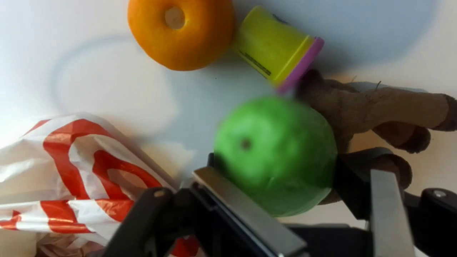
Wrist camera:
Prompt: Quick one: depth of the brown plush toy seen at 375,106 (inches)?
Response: It's about 6.8 inches away.

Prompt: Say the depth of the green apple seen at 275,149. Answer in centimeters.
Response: Maybe 12.6 centimeters.

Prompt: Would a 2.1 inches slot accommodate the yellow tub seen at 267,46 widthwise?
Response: yes

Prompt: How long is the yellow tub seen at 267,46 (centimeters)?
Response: I make the yellow tub seen at 267,46 about 5.7 centimeters.

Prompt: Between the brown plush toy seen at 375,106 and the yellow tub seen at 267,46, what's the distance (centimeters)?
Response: I'd say 8.2 centimeters.

